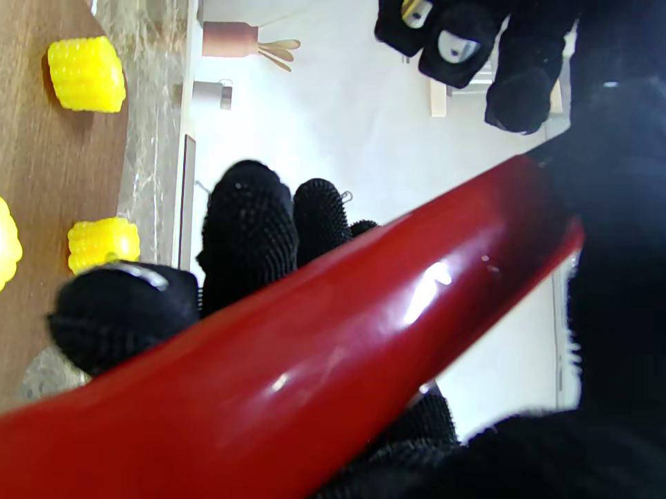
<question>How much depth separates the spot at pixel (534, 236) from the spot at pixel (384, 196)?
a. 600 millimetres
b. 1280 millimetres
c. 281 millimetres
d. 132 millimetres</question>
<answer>a</answer>
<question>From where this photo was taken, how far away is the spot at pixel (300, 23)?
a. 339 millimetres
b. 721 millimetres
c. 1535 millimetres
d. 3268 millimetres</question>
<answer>b</answer>
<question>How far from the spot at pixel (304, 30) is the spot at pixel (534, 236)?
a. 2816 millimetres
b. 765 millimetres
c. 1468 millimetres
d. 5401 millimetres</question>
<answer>b</answer>
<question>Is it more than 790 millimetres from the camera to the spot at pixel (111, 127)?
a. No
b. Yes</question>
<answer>a</answer>
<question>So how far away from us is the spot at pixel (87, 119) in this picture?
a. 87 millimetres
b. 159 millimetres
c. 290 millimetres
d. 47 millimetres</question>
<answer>c</answer>
